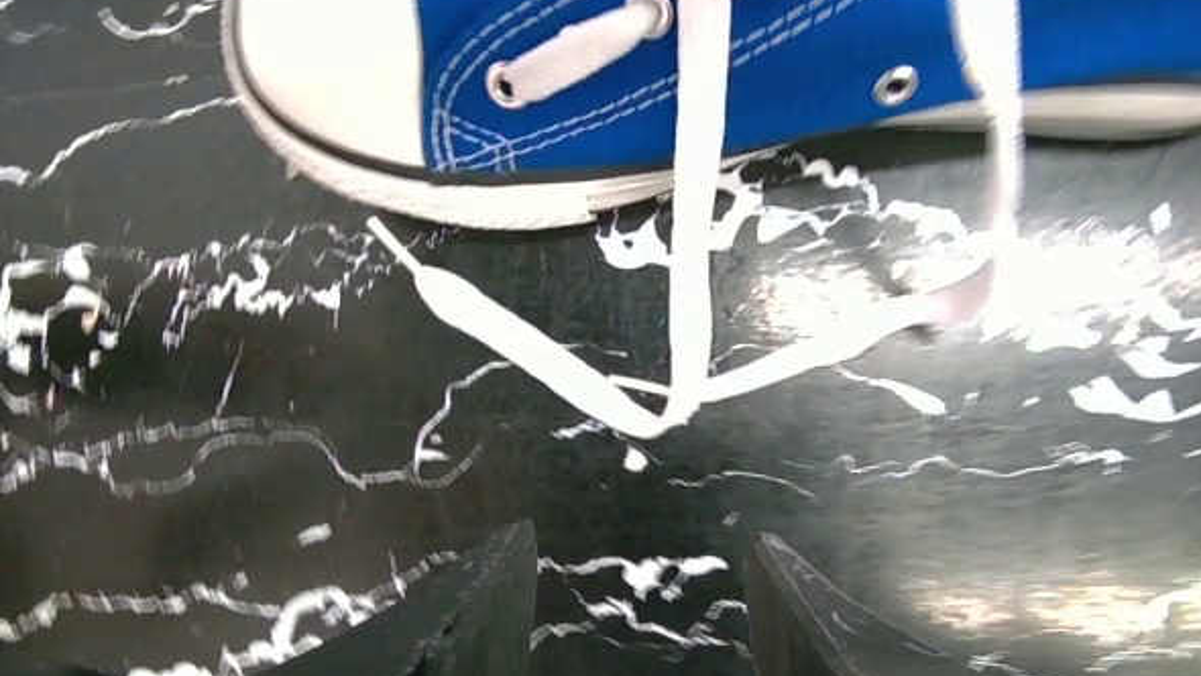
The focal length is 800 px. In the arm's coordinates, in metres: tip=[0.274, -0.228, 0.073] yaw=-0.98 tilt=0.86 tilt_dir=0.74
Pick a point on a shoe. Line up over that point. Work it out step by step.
Shoe: pixel (477, 90)
Spot straight below the gripper: (685, 518)
Offset right in the image ≈ -0.039 m
Offset up in the image ≈ 0.095 m
Image right, in the arm's axes = (cos(yaw), sin(yaw)) = (cos(-0.98), sin(-0.98)) = (0.557, -0.830)
Image up, in the arm's axes = (-sin(yaw), cos(yaw)) = (0.830, 0.557)
Move = offset right × image right + offset up × image up = -0.039 × (0.557, -0.830) + 0.095 × (0.830, 0.557) = (0.057, 0.085) m
Goal = tip + move = (0.274, -0.228) + (0.057, 0.085) = (0.331, -0.143) m
Distance to move = √(0.057² + 0.085²) = 0.102 m
Lined up already (within 0.02 m)? 0.102 ≥ 0.02, so no
